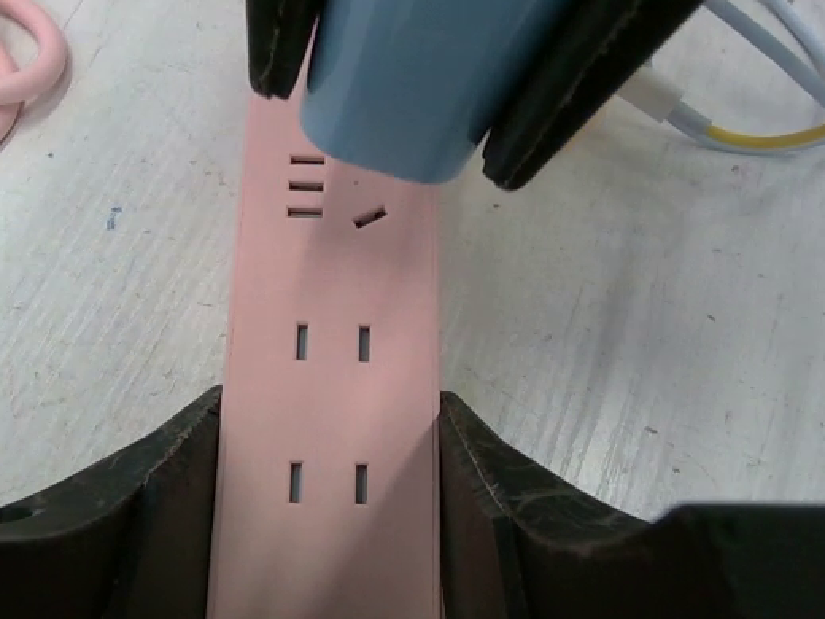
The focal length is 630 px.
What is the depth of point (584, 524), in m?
0.072
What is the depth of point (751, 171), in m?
0.172
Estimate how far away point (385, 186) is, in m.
0.141
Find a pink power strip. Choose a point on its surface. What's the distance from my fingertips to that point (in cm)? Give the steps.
Where the fingertips would meet: at (334, 406), depth ≈ 14.9 cm
Pink power strip: at (325, 572), depth ≈ 11.8 cm
Forward = object depth − fingertip depth = 11.8 − 14.9 = -3.1 cm
Right of the fingertips ≈ -0.1 cm
Down from the fingertips ≈ 2.8 cm
Distance = √(forward² + right² + down²) = √((-3.1)² + (-0.1)² + 2.8²) = 4.2 cm
